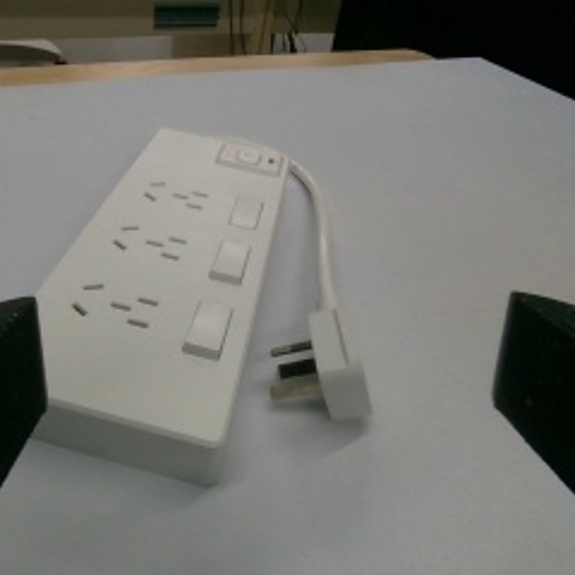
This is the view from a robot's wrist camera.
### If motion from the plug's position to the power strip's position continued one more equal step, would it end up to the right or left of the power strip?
Left

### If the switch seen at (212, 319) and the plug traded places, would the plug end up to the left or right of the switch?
Left

